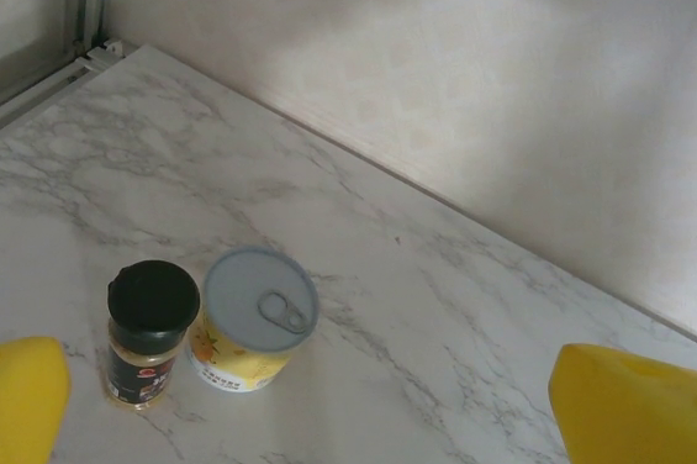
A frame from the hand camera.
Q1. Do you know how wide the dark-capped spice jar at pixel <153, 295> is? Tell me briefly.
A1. Something like 3.6cm.

